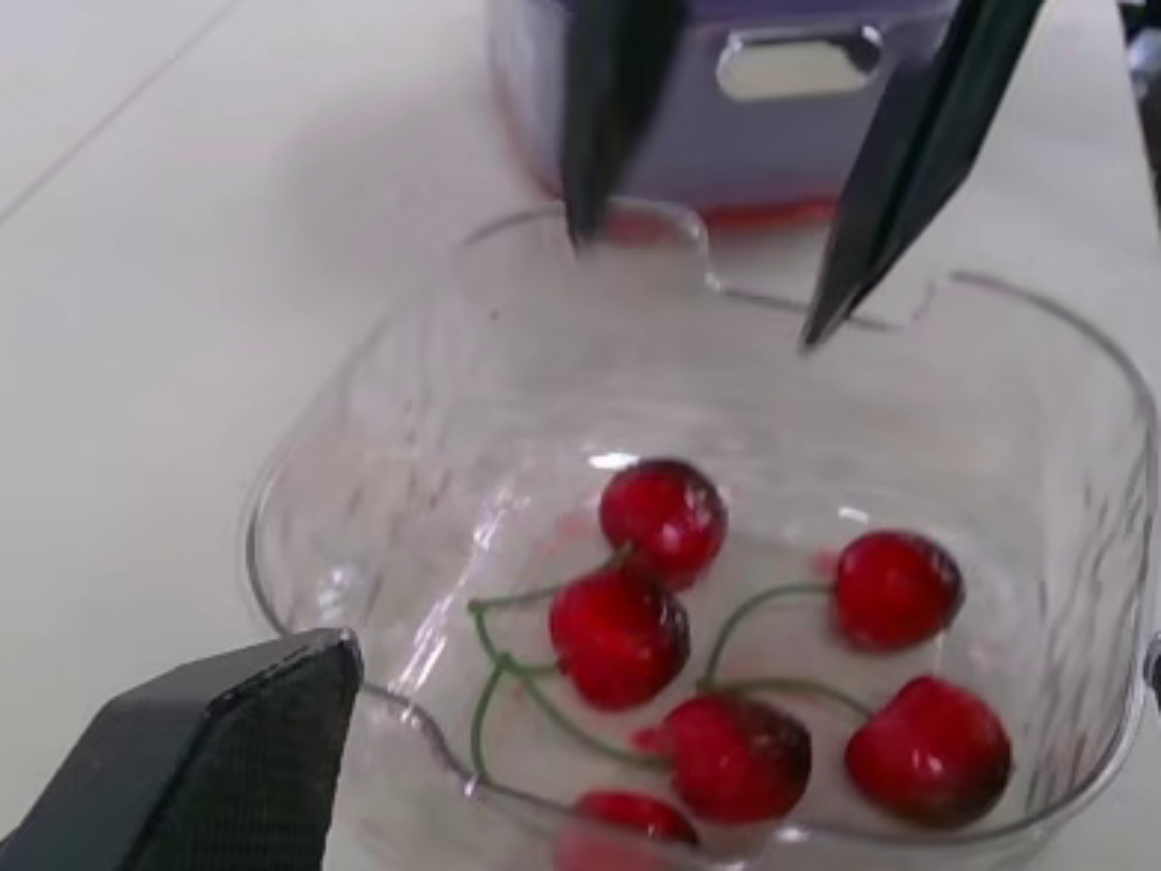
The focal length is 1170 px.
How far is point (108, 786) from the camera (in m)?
0.068
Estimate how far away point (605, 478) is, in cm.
30.3
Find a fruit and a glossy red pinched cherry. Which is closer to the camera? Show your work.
Fruit: at (664, 514), depth ≈ 28.0 cm
Glossy red pinched cherry: at (928, 756), depth ≈ 23.4 cm
Depths: 23.4 < 28.0
Closer to the camera: glossy red pinched cherry
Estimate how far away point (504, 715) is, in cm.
25.2
